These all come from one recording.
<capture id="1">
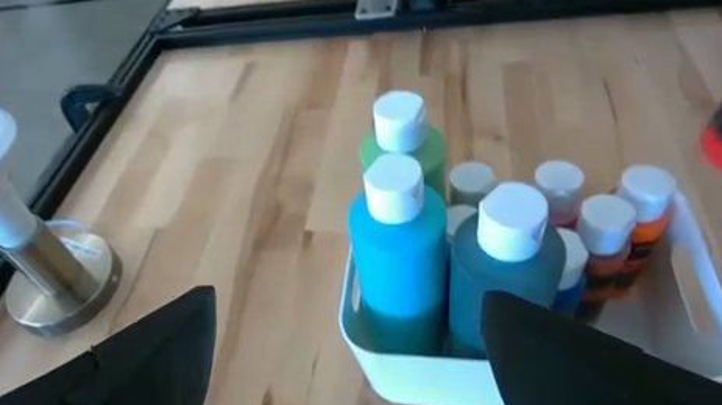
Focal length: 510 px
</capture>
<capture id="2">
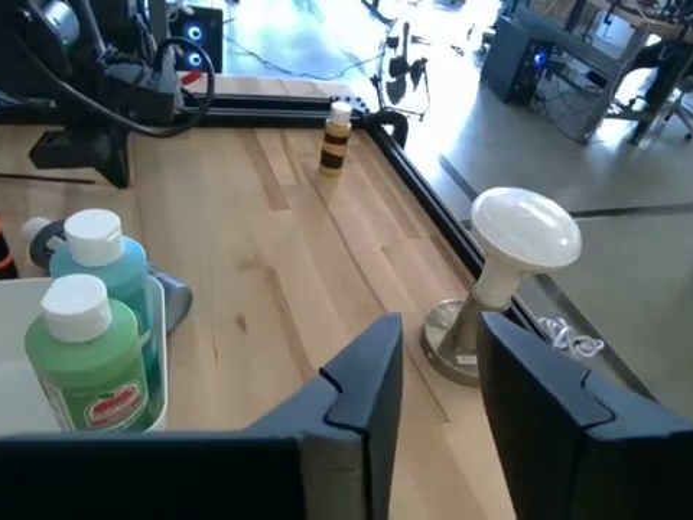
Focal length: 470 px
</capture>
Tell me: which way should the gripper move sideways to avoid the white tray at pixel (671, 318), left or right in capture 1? left
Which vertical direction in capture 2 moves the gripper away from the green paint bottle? up
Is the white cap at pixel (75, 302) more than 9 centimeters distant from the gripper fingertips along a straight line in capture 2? yes
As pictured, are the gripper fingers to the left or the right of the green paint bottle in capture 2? right
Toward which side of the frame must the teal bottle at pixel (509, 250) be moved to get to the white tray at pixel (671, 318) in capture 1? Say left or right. right
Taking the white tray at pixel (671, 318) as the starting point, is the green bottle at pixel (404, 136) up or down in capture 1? up
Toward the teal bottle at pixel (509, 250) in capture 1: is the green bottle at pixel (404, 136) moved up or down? down
